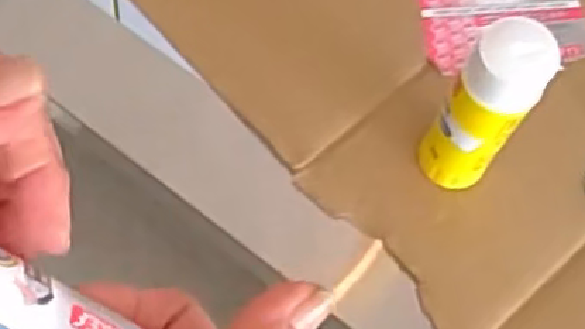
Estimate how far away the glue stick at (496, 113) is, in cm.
36.5
